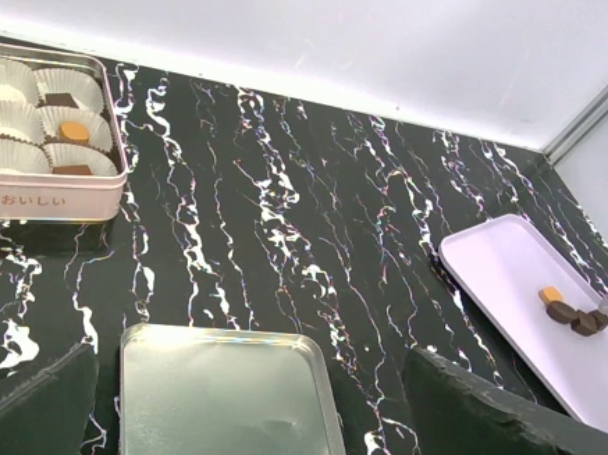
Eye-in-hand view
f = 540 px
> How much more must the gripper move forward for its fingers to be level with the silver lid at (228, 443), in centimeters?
10.9 centimeters
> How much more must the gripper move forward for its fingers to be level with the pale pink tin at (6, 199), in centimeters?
27.8 centimeters
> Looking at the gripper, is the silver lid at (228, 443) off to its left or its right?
left
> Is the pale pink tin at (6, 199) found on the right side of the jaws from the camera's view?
no
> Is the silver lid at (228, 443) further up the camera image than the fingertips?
no
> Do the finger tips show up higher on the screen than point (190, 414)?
yes
